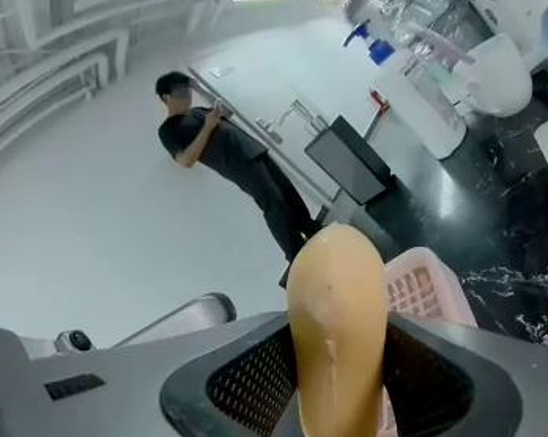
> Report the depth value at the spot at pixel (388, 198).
About 30.0 centimeters.
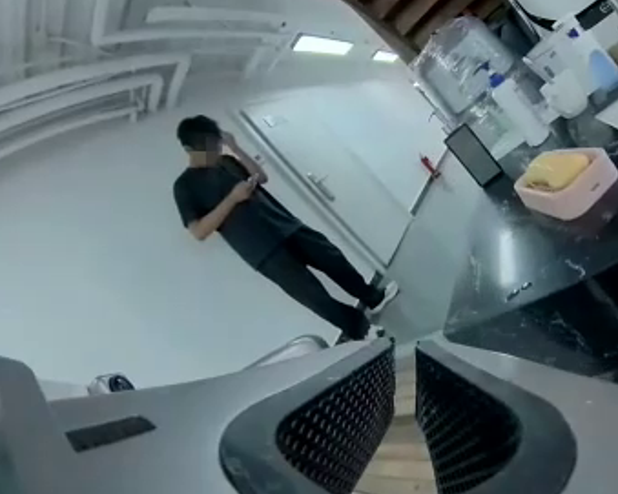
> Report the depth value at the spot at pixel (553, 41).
About 56.6 centimeters.
